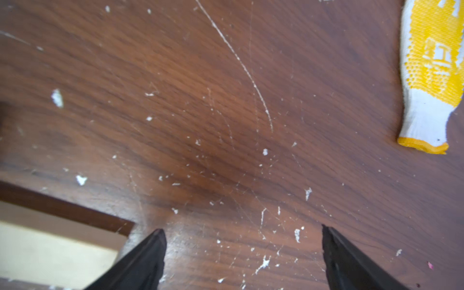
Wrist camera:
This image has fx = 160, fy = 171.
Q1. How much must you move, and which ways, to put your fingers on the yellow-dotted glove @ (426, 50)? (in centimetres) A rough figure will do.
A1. right: 19 centimeters, up: 10 centimeters and forward: 13 centimeters

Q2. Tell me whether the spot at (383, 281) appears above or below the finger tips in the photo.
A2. below

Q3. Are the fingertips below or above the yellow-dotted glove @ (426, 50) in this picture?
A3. below

